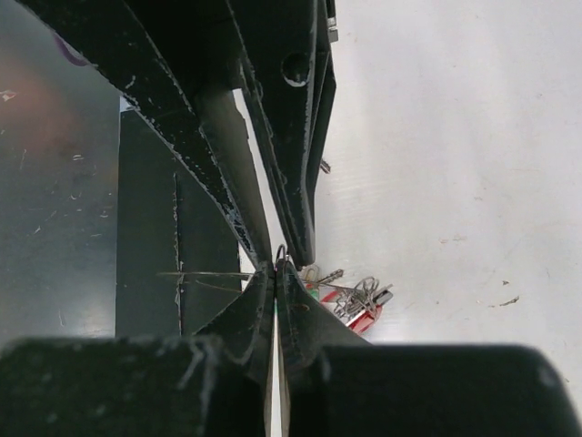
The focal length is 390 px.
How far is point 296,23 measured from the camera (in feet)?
0.303

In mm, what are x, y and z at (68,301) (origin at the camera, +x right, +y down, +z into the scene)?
(-224, 84, 386)

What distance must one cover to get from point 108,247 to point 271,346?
369 millimetres

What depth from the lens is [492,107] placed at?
0.386 metres

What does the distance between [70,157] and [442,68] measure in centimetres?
41.2

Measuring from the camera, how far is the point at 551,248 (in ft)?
1.129

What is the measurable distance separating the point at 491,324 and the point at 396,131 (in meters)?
0.196

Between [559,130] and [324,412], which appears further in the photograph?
[559,130]

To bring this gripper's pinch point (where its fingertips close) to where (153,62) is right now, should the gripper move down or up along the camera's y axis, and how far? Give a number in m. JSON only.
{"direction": "up", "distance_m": 0.058}

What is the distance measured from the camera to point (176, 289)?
374 mm

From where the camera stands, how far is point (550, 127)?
1.228 feet

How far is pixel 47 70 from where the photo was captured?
0.470 meters

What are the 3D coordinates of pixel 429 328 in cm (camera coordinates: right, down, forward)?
(11.8, 9.4, 33.8)

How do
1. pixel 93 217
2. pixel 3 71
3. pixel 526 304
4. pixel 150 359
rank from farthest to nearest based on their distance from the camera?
pixel 3 71
pixel 93 217
pixel 526 304
pixel 150 359

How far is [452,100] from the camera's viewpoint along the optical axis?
393 mm

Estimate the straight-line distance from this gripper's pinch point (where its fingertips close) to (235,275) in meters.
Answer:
0.230

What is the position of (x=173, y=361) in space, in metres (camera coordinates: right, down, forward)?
(-0.010, 0.012, 0.032)

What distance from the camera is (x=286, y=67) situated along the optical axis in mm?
100

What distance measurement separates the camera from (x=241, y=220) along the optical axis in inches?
5.47

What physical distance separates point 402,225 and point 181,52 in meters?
0.298

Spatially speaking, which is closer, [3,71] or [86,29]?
[86,29]

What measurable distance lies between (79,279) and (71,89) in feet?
0.755

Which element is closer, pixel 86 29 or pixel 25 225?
pixel 86 29

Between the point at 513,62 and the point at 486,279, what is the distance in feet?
0.729

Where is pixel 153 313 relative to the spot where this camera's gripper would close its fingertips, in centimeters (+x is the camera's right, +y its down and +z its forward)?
(-12.6, 7.2, 22.0)

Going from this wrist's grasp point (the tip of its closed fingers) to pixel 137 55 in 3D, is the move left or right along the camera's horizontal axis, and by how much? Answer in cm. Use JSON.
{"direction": "left", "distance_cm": 3.2}

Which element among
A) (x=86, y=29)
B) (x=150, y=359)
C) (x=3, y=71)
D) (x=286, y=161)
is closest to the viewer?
(x=150, y=359)
